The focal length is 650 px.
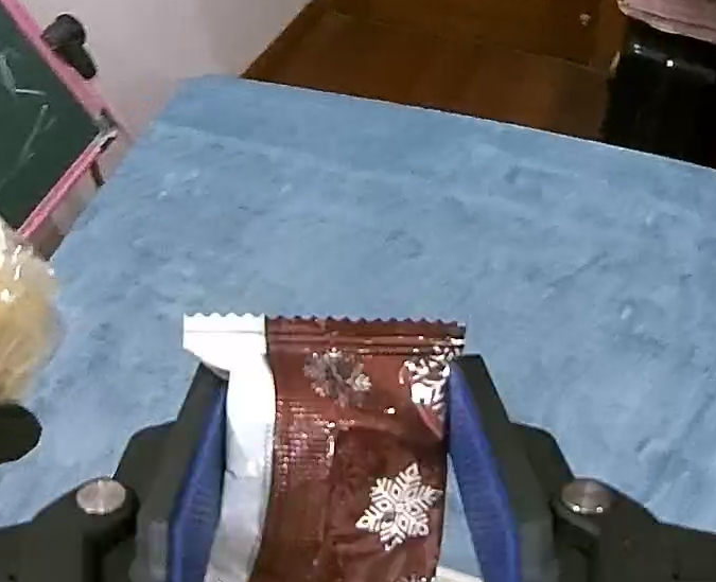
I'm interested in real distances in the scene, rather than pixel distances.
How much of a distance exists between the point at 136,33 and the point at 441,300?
107.0cm

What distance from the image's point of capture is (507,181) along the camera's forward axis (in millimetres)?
581

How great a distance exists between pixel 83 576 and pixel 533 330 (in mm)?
464

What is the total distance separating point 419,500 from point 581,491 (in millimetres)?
37

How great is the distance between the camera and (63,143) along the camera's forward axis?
2.779 ft

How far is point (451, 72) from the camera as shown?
1657 millimetres

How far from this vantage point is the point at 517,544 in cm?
8.0

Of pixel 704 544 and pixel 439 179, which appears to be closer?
pixel 704 544

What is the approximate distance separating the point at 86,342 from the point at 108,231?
12.6 centimetres

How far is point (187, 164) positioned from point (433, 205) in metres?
0.261

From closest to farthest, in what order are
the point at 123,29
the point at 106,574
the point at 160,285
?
1. the point at 106,574
2. the point at 160,285
3. the point at 123,29

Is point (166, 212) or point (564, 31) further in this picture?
point (564, 31)

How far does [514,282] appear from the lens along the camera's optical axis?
524 millimetres

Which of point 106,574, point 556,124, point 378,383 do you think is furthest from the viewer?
point 556,124

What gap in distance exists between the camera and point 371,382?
0.388 ft

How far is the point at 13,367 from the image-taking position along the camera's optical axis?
0.138 meters

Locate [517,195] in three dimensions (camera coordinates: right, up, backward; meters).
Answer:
(0.144, 0.084, -0.571)

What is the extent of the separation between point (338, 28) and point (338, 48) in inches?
4.04

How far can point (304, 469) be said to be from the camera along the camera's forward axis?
11.4 cm

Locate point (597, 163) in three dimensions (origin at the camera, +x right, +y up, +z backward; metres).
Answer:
(0.228, 0.115, -0.576)

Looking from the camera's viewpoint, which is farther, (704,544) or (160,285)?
(160,285)

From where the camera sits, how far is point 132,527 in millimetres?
81

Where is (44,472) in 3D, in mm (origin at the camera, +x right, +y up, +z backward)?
(-258, -159, -483)
